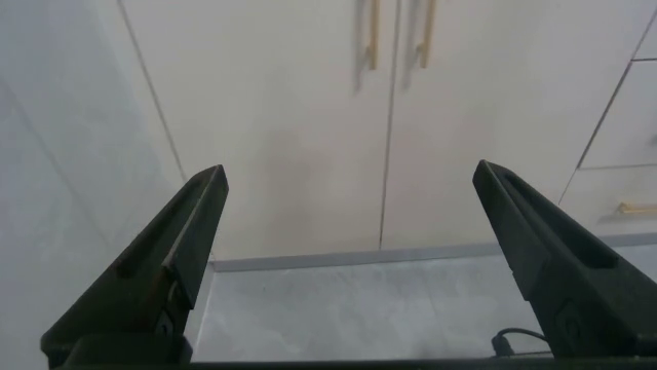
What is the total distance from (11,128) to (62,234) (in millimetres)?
125

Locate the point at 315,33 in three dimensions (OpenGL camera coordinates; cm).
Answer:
(-1.7, 23.0, -50.0)

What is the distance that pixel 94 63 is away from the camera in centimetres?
44.4

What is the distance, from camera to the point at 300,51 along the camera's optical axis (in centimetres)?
51.4

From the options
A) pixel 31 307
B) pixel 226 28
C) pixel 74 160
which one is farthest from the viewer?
pixel 226 28

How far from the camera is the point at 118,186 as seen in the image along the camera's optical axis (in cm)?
48.6

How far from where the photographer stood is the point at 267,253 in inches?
30.44

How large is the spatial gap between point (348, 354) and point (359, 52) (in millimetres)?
603

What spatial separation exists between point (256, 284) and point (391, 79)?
58.7 cm

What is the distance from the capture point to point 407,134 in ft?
2.04

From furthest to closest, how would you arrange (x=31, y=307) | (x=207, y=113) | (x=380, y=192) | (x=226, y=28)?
(x=380, y=192) > (x=207, y=113) > (x=226, y=28) > (x=31, y=307)

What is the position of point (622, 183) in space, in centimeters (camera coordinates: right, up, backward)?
(67.2, 0.8, -74.9)

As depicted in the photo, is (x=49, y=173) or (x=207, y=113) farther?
(x=207, y=113)

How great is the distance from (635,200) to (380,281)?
0.64 m

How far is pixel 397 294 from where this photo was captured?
0.81 metres

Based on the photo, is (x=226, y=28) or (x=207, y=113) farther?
(x=207, y=113)

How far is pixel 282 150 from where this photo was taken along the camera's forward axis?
24.26 inches

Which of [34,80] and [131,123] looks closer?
[34,80]

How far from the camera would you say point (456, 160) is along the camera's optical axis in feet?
2.19

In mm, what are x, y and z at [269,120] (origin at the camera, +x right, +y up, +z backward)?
(-100, 114, -577)

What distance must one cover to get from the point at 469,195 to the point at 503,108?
20.3 centimetres

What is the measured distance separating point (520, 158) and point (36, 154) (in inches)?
30.61

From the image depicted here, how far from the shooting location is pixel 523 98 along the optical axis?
1.959 ft
